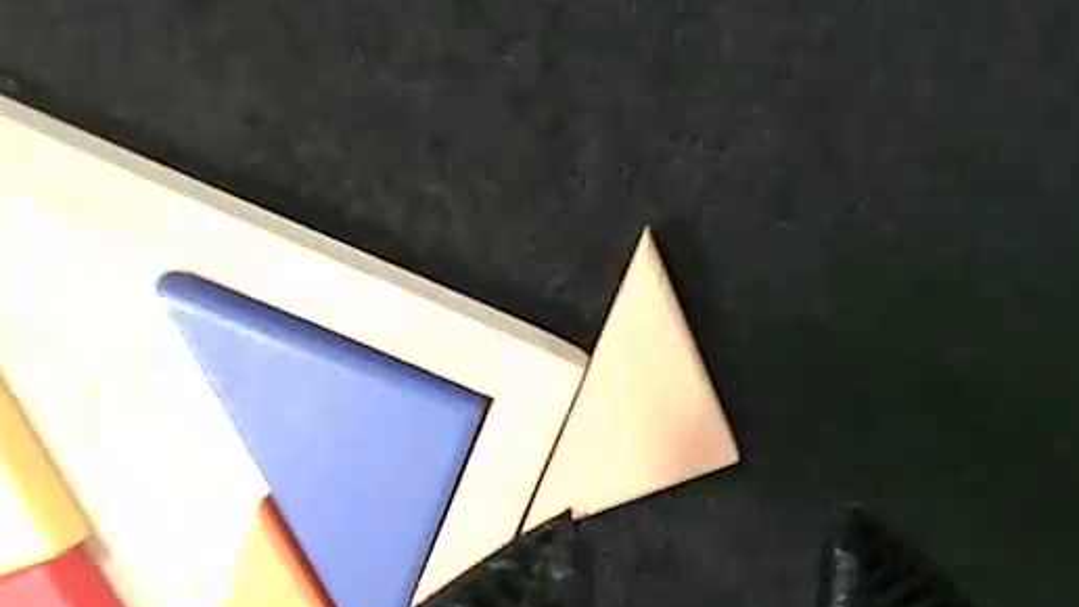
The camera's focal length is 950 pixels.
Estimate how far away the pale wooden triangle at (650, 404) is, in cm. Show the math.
Real span: about 2.3 cm
Edge pixels: (584, 378), (735, 439)
Apparent span = sqrt((735 - 584)^2 + (439 - 378)^2) = 163 px
Distance from the camera = focal length * real span / apparent span = 950 * 2.3 / 163 = 13.4 cm
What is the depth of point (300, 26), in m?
0.124
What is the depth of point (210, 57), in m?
0.126
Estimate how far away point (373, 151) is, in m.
0.130
